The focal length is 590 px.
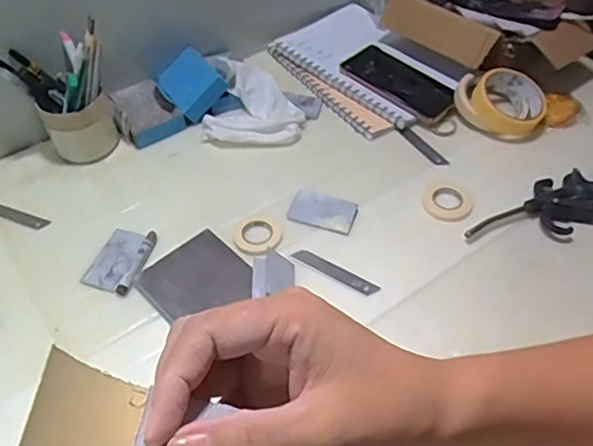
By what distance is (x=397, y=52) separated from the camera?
831 millimetres

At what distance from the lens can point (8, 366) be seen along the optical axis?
1.821ft

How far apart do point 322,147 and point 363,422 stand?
0.558 m

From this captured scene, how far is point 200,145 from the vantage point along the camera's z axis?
75.2cm

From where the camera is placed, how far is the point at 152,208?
682 millimetres

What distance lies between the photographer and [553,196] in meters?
0.656

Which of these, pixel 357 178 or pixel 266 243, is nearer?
pixel 266 243

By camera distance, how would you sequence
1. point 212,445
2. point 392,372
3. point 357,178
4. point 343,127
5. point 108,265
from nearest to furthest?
point 212,445
point 392,372
point 108,265
point 357,178
point 343,127

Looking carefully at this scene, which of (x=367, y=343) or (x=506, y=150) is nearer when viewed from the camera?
(x=367, y=343)

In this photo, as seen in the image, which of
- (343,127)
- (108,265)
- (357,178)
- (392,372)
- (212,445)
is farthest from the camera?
(343,127)

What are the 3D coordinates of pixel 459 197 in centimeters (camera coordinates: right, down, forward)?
(18.7, -3.0, 67.8)

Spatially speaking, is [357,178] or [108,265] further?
[357,178]

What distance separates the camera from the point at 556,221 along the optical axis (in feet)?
2.115

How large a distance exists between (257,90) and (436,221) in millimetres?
301

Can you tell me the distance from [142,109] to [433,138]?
14.82 inches

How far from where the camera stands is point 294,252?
0.640 m

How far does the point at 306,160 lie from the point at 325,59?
0.609ft

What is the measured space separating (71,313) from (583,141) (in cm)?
62.6

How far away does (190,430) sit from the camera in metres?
0.205

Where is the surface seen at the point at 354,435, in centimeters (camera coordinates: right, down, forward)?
(2.1, 7.5, 21.0)

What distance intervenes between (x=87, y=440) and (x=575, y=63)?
775mm

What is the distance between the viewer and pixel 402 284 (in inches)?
23.95

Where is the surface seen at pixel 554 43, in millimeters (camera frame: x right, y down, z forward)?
(325, -226, 745)
